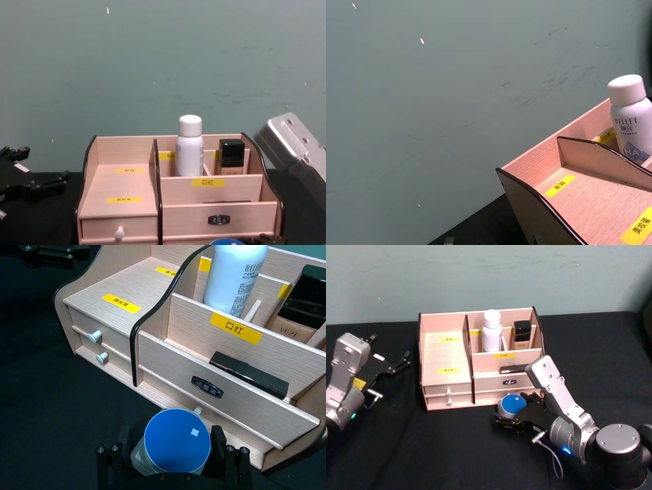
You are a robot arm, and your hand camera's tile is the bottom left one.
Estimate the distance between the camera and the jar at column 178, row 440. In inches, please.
Looks like 6.3 inches.

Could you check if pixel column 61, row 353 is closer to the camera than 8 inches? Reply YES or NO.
NO

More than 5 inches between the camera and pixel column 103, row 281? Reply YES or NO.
YES

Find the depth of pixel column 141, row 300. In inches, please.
It's 9.4 inches away.

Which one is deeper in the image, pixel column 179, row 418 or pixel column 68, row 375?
Pixel column 68, row 375, I'd say.

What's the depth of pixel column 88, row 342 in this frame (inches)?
I'd estimate 10.6 inches.

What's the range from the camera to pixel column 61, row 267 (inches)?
9.7 inches from the camera.

